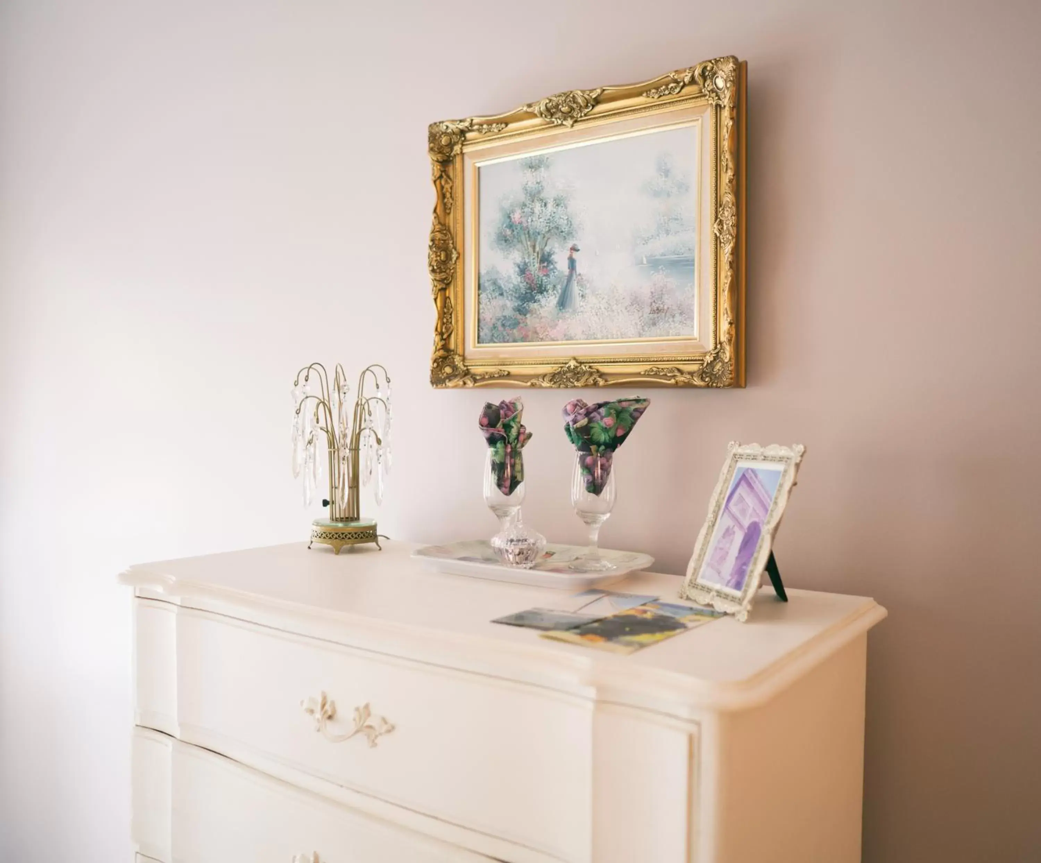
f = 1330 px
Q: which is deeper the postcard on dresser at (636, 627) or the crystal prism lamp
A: The crystal prism lamp
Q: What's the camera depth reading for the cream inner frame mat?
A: 2.19 m
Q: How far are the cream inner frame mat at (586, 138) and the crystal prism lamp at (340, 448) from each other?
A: 0.67 m
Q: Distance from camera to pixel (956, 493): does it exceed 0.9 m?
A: Yep
